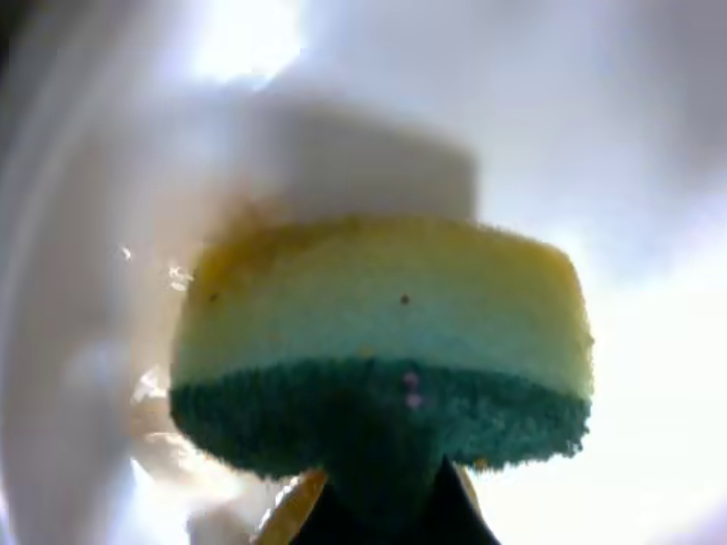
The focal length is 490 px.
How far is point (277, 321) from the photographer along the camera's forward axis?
0.233ft

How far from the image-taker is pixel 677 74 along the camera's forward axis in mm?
80

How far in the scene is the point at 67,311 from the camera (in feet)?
0.256

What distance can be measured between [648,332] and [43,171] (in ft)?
0.384

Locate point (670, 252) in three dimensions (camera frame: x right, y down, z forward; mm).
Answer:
(63, -4, 97)

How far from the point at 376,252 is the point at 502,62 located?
0.035 m

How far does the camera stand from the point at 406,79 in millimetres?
72

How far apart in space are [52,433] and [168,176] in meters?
0.050

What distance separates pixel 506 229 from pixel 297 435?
0.049m

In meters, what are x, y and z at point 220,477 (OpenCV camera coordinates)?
(-0.028, 0.040, 0.099)

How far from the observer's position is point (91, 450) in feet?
0.295

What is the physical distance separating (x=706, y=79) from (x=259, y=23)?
0.247 feet

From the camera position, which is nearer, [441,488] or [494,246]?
[441,488]

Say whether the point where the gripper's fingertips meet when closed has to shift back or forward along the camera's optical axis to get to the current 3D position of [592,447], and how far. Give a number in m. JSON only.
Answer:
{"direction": "forward", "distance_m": 0.024}

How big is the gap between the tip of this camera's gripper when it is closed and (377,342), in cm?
3.8

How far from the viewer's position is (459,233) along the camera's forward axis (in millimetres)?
82

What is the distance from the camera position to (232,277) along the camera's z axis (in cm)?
7.7

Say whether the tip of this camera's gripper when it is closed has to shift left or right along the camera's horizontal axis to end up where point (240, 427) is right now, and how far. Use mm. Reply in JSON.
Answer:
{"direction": "left", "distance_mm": 25}

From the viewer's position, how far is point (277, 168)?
0.075 metres

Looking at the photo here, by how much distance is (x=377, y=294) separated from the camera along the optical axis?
0.235 feet

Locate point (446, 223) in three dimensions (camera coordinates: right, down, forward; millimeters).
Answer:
(14, -8, 83)

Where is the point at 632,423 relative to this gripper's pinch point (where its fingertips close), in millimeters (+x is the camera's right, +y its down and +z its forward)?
(61, 4, 23)

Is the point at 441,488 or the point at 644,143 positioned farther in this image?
the point at 644,143
